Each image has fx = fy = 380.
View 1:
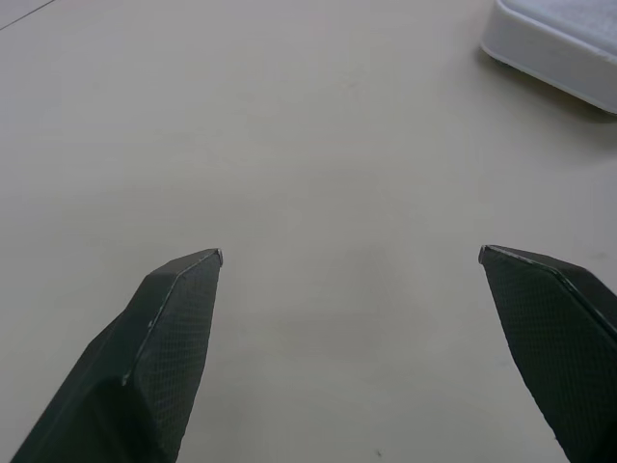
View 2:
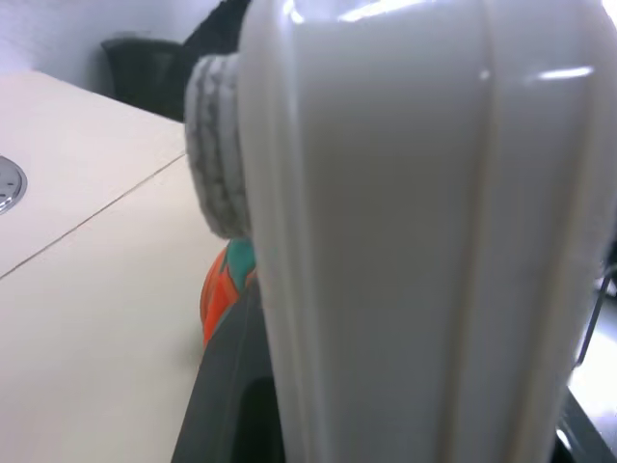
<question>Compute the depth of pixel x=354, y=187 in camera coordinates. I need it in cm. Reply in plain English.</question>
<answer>Looking through the camera, pixel x=354, y=187 is about 5.2 centimetres away.</answer>
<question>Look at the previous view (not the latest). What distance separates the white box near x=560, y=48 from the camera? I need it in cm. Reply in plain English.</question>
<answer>The white box near x=560, y=48 has a depth from the camera of 16.1 centimetres.</answer>
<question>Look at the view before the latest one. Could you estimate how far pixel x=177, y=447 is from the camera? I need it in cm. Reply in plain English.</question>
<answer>The scene depth at pixel x=177, y=447 is 6.9 centimetres.</answer>
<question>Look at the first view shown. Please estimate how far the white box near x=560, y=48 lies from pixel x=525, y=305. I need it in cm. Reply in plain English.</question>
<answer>The white box near x=560, y=48 and pixel x=525, y=305 are 13.9 centimetres apart.</answer>
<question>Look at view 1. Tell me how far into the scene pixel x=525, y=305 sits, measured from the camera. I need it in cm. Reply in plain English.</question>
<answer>Pixel x=525, y=305 appears at a camera distance of 8.0 centimetres.</answer>
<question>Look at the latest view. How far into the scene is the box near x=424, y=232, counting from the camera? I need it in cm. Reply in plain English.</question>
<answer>The z-distance from the camera to the box near x=424, y=232 is 5.3 centimetres.</answer>
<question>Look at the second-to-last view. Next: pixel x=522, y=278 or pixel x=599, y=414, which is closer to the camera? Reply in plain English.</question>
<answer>Comparing how far pixel x=522, y=278 and pixel x=599, y=414 are from the camera, the nearer is pixel x=599, y=414.</answer>
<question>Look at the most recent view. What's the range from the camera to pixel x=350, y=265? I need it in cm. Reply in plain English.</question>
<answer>Pixel x=350, y=265 appears at a camera distance of 5.5 centimetres.</answer>
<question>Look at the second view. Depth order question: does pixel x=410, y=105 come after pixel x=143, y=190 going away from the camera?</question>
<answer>No</answer>
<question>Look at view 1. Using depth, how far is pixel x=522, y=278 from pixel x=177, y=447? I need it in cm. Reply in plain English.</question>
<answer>Between pixel x=522, y=278 and pixel x=177, y=447, the distance is 7.7 centimetres.</answer>
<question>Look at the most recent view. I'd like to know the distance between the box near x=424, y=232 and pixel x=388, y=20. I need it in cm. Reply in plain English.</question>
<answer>The estimated distance from pixel x=388, y=20 to the box near x=424, y=232 is 2.9 centimetres.</answer>
